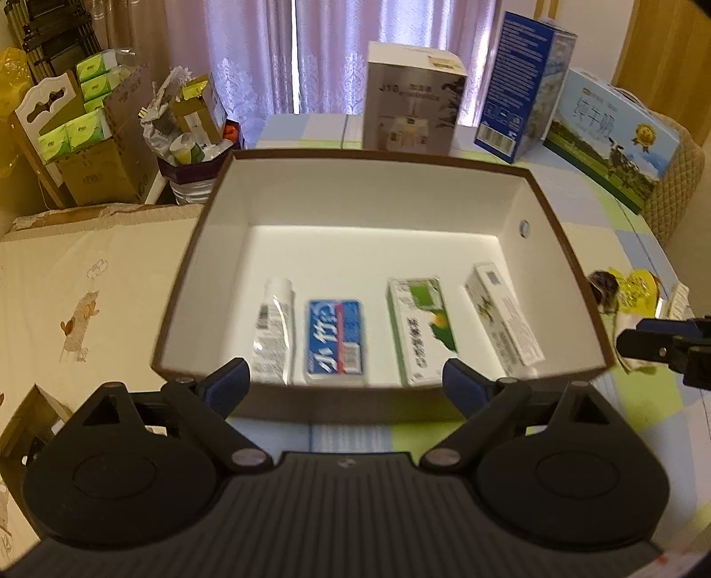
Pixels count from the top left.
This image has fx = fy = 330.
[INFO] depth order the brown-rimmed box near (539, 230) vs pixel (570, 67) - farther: pixel (570, 67)
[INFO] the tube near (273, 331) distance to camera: 31 centimetres
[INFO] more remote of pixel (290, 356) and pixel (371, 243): pixel (371, 243)
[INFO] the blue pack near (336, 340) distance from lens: 29 centimetres
